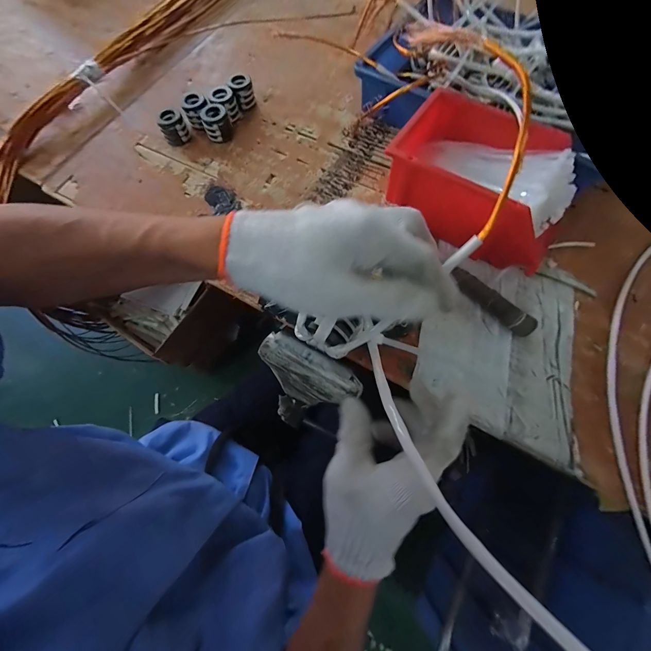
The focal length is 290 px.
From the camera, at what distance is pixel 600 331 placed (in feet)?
1.36

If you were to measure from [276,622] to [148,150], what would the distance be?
28.92 inches

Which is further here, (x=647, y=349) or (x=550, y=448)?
(x=647, y=349)

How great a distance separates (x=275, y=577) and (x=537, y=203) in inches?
21.45

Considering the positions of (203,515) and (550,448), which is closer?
(203,515)

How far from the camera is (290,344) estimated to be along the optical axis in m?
0.29

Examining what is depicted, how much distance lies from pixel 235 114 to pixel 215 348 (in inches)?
30.51

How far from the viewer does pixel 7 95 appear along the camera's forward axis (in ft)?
2.12

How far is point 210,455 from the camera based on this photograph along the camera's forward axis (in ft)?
1.46

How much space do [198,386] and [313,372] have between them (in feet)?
3.68

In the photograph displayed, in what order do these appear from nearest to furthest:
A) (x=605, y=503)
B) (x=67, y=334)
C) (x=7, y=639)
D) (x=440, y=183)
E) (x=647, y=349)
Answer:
(x=7, y=639) → (x=440, y=183) → (x=647, y=349) → (x=605, y=503) → (x=67, y=334)

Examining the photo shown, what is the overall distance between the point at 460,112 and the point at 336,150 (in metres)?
0.21

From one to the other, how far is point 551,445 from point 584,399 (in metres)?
0.08

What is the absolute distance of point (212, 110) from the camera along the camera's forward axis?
539mm

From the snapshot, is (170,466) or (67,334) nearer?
(170,466)

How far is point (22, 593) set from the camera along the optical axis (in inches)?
6.08

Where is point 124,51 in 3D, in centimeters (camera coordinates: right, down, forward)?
(-44.1, -60.2, 64.5)

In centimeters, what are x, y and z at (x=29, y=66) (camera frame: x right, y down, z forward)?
(-69.4, -60.7, 68.8)

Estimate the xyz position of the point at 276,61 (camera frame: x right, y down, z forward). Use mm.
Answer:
(-108, -586, 650)

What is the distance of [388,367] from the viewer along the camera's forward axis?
1.304 feet

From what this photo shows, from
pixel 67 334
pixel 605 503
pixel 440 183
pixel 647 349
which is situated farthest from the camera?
pixel 67 334

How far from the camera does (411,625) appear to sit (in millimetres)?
964

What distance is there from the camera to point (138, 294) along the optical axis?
981 millimetres
